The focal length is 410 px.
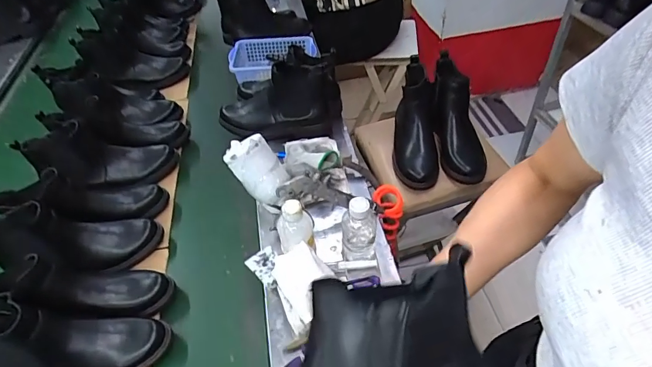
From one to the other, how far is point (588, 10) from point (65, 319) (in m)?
1.50

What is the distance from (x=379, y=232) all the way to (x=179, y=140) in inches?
22.65

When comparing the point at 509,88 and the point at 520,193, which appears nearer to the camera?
the point at 520,193

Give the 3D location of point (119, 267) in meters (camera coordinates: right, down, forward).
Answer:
(-0.392, 0.159, 0.778)

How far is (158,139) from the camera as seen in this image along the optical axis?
0.98 metres

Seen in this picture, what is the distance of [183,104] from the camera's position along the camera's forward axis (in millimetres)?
1167

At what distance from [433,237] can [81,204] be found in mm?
975

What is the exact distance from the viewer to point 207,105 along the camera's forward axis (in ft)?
3.93

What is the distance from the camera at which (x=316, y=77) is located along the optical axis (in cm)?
89.0

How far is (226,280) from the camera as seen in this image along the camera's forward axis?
2.498 ft

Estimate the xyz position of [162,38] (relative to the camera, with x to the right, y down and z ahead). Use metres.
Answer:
(-0.546, -0.485, 1.368)

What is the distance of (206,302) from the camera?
2.458ft

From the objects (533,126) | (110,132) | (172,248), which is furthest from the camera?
(533,126)

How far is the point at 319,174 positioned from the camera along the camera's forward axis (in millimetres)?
749

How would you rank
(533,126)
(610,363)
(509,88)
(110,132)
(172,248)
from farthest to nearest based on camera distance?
(509,88), (533,126), (110,132), (172,248), (610,363)

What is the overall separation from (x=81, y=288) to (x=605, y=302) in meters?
0.71

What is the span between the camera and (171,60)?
1274mm

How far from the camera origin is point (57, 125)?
2.910 ft

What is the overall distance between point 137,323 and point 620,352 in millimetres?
661

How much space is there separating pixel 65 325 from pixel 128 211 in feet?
0.87

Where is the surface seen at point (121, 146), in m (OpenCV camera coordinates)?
(-0.465, -0.085, 0.931)

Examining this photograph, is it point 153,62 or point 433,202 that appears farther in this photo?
point 153,62

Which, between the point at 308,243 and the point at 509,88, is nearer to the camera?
the point at 308,243
